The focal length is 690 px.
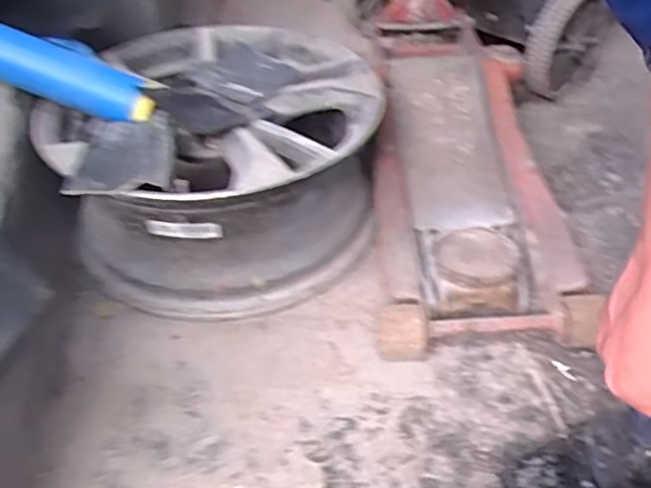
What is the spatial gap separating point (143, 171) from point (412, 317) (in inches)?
13.09

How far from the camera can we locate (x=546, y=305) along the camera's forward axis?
833mm

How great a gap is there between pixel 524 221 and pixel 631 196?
0.770 ft

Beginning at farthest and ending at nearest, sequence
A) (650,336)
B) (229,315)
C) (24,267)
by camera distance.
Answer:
(229,315) → (24,267) → (650,336)

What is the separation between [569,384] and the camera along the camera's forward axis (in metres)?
0.77

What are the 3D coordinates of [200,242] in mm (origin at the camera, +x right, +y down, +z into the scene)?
(-144, -2, 800)

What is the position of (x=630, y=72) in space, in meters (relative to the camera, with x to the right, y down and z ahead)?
(0.552, -0.311, 1.248)

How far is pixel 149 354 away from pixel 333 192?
0.30m

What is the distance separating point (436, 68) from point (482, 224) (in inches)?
11.85

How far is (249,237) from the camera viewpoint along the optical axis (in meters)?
0.80

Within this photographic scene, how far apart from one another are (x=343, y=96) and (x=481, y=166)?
0.22 metres

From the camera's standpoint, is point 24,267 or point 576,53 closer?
point 24,267

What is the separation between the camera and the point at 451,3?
45.40 inches

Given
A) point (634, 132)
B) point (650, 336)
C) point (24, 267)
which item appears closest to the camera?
point (650, 336)

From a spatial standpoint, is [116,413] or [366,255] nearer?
[116,413]

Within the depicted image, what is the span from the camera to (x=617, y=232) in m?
0.96

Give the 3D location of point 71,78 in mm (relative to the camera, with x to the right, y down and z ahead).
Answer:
(-297, -193, 811)

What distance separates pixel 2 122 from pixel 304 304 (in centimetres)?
40.4

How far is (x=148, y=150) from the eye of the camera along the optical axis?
75.5cm

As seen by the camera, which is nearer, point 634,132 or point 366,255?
point 366,255

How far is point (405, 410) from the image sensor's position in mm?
743

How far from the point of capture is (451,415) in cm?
73.7

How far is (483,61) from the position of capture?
3.512 ft
